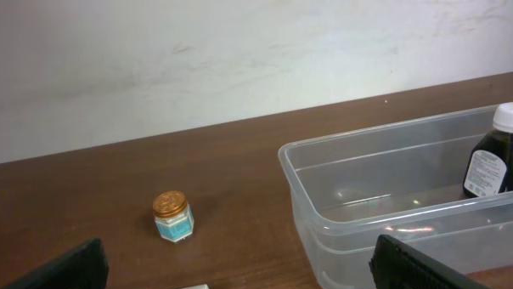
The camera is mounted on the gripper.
the small gold-lidded jar left-right relation to gripper:
left
remaining stroke from the jaw tips to the small gold-lidded jar:
17.9 centimetres
forward TCP travel left to the container near (375,177):
21.7 centimetres
the container near (375,177) left or right of hand:
right
